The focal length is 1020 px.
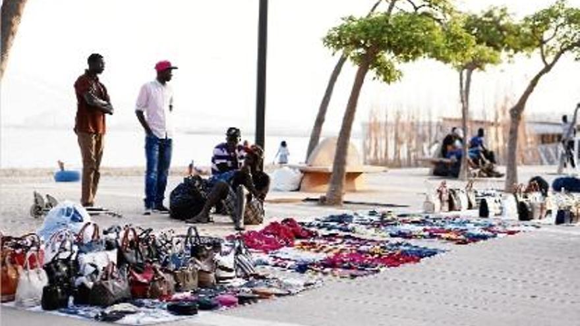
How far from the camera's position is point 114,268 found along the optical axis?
6918 millimetres

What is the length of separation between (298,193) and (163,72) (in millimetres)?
6117

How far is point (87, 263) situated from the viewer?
271 inches

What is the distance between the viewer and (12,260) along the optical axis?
6957mm

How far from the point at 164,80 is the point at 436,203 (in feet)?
14.7

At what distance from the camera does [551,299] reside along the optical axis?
24.5 ft

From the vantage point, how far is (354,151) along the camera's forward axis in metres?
19.9

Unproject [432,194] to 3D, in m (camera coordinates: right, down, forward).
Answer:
(2.09, 0.47, 15.00)

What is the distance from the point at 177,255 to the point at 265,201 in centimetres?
835

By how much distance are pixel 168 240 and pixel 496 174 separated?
66.1 ft

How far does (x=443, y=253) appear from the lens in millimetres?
9930

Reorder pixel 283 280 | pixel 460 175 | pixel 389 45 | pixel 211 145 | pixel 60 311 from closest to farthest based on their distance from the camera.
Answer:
pixel 60 311, pixel 283 280, pixel 389 45, pixel 460 175, pixel 211 145

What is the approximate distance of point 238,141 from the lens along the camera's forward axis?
12641 mm

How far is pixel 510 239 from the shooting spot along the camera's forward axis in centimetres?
1149

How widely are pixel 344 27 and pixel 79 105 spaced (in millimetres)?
4579

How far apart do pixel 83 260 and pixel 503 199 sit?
29.3 ft

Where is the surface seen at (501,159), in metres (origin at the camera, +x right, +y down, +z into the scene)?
(7.56, -0.12, 36.50)

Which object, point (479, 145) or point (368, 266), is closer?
point (368, 266)

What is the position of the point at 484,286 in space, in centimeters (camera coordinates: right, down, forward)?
(152, 97, 796)

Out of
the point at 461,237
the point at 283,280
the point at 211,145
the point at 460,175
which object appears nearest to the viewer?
the point at 283,280

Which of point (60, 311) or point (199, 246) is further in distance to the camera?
point (199, 246)

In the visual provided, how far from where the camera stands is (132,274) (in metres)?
6.99

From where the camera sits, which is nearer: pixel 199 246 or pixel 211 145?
pixel 199 246
